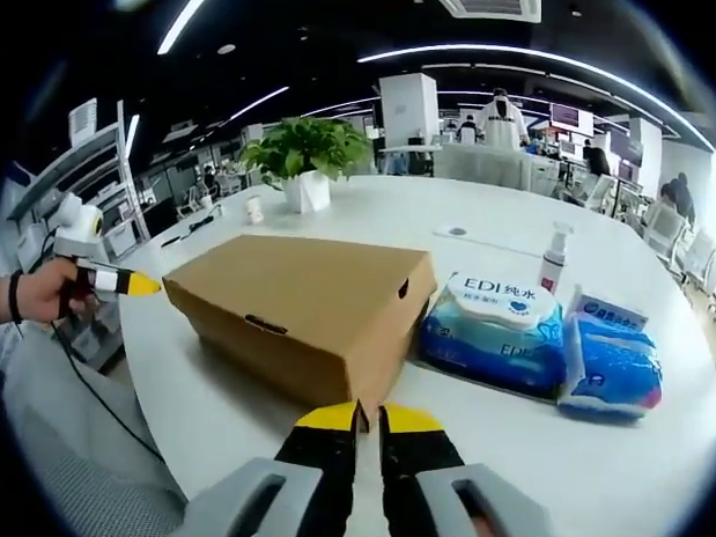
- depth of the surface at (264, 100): 442 cm
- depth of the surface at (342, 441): 7 cm
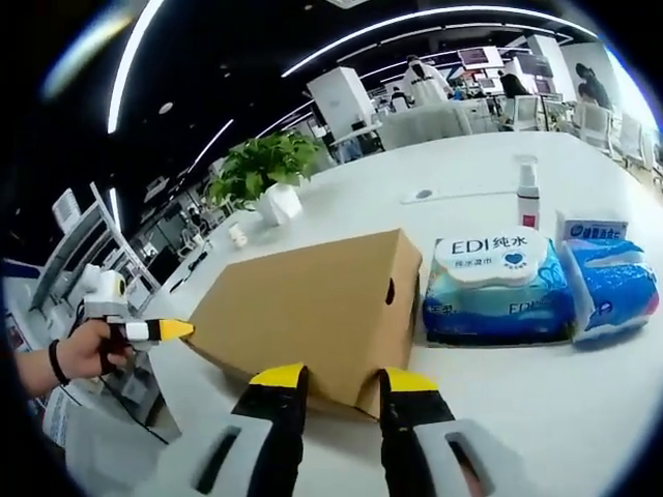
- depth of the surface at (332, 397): 10 cm
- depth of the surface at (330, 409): 13 cm
